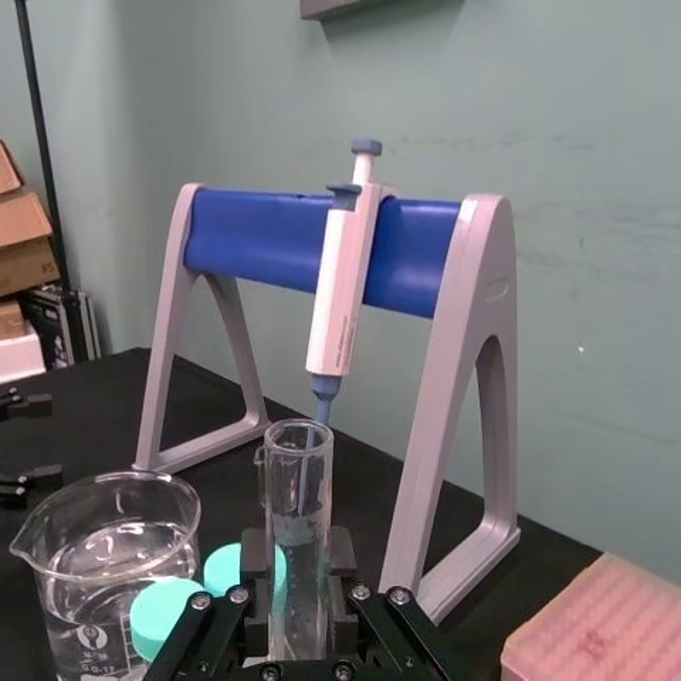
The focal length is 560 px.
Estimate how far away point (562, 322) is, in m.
0.672
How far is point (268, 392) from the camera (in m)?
1.160
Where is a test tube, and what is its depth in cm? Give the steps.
Pixel: (300, 620)
Edges: (267, 539), (328, 539)
Apparent span = 328 - 267 = 61 px
Real span ≈ 1.6 cm
Depth = focal length · real span / apparent span = 560 · 1.6 / 61 = 14.7 cm
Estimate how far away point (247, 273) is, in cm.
44.2
